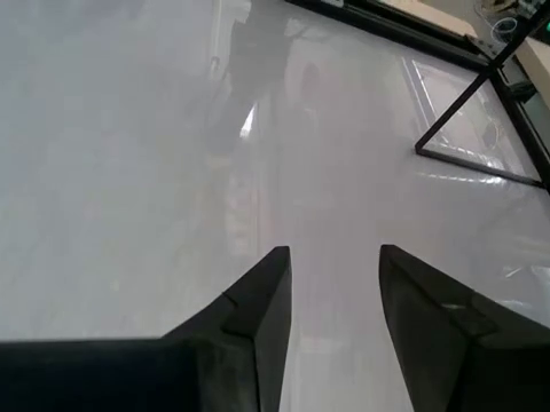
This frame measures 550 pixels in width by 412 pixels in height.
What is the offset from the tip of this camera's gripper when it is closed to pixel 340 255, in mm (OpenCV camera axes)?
(34, 21, 184)

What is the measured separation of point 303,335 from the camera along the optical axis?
24.6 centimetres

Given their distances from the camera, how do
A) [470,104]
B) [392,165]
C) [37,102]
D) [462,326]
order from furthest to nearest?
[470,104], [392,165], [37,102], [462,326]

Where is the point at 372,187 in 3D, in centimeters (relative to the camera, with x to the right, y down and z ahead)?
(9.4, -1.8, 34.9)

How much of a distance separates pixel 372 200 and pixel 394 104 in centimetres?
16.9

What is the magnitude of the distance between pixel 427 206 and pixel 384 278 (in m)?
0.29

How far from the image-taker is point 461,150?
43.6 cm

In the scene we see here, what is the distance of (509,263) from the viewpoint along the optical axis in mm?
349

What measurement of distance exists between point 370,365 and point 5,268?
23.0 cm

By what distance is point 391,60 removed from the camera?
50.6cm

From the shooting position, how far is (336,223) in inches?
12.17

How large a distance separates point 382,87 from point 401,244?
0.23 metres

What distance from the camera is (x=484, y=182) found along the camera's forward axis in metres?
0.41

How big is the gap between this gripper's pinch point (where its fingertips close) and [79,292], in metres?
0.17

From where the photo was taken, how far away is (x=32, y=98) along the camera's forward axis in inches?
11.24

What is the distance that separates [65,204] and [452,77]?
53.2 centimetres

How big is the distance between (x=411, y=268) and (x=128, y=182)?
9.10 inches

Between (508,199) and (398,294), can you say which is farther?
(508,199)

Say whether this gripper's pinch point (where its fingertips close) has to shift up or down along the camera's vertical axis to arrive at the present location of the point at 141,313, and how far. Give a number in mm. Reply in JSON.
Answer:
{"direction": "down", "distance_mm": 45}

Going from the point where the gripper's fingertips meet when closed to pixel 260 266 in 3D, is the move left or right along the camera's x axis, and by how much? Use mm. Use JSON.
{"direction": "left", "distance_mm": 22}

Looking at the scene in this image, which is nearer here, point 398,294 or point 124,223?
point 398,294

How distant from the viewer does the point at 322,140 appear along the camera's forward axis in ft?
1.19

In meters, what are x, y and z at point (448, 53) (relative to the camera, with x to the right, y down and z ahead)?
(0.270, -0.238, 0.556)

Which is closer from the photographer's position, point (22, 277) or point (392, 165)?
point (22, 277)

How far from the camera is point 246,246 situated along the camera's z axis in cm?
27.1

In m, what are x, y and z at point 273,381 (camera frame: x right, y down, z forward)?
(0.000, 0.036, 0.076)

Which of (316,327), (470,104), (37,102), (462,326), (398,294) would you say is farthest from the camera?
(470,104)
